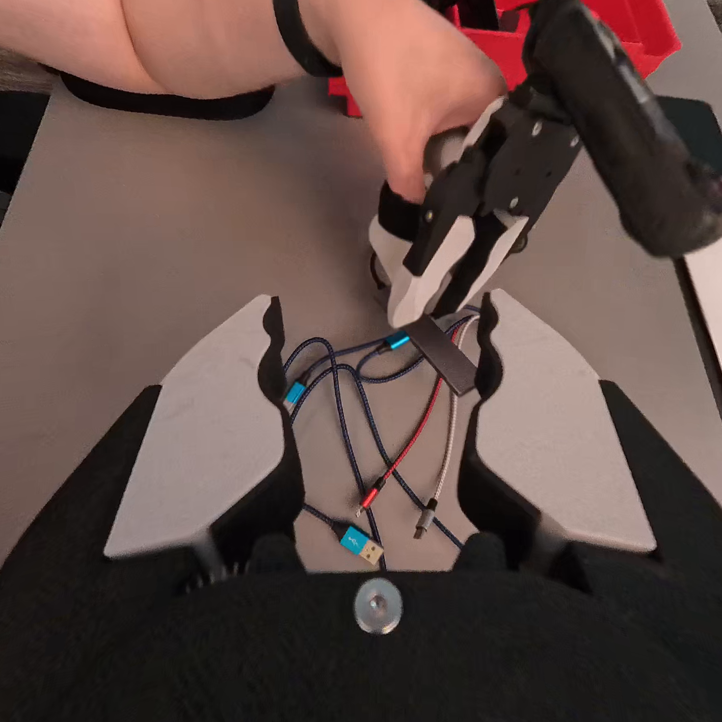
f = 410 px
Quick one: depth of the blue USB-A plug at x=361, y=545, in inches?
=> 10.9in
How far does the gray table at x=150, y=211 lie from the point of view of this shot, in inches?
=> 13.3in
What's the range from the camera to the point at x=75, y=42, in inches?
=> 11.5in
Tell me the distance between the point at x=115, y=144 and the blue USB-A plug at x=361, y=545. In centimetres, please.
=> 38.1cm
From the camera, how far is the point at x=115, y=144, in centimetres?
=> 35.2cm
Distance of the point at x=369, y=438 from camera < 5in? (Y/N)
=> N
